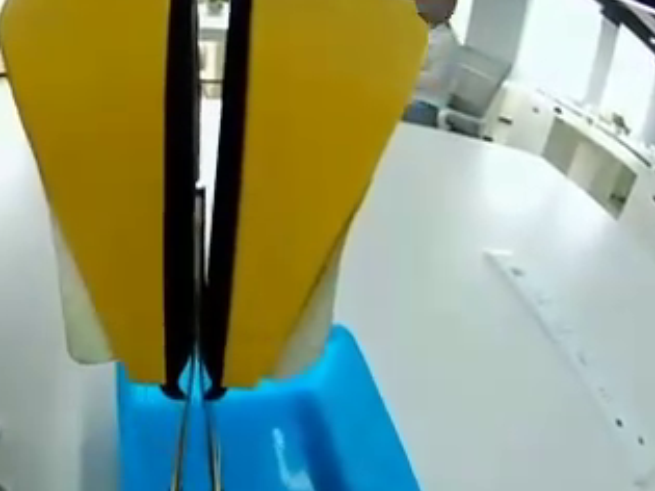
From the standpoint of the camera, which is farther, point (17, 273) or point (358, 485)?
point (17, 273)

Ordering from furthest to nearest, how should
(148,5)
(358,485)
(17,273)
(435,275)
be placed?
(435,275), (17,273), (358,485), (148,5)

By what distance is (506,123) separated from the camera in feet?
10.796

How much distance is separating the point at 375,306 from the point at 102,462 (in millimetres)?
231

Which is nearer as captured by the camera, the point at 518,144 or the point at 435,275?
the point at 435,275

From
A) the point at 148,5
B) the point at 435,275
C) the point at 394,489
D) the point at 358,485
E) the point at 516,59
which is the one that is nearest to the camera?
the point at 148,5

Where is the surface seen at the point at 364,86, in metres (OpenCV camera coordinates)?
(0.005, -0.017, 0.046)

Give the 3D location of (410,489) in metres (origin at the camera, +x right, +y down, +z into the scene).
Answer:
(0.041, 0.099, 0.164)

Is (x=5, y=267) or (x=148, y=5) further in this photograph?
(x=5, y=267)

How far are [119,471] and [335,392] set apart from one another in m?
0.122

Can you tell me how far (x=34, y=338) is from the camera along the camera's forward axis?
0.229m

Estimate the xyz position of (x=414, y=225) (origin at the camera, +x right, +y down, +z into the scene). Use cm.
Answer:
(9.8, -2.4, 48.4)

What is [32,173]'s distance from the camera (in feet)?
1.331

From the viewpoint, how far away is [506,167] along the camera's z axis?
2.747 ft

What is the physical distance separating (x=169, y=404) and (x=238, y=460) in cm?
4.9

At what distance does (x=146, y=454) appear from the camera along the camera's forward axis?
18.8cm

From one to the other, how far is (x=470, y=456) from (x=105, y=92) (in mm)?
279

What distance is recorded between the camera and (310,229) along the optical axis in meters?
0.046

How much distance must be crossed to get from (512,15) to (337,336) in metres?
4.479

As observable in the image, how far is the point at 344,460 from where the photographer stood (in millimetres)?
211

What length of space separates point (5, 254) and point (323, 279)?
1.143 ft

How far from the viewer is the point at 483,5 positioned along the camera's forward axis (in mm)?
3533

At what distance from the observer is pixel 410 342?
0.321 metres
